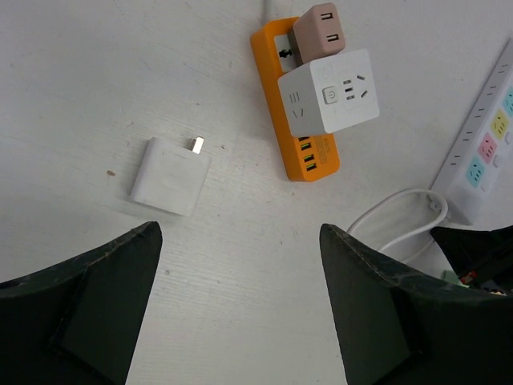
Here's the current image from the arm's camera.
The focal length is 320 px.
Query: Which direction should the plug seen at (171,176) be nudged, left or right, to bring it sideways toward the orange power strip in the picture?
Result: Right
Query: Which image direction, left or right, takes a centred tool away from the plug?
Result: Right
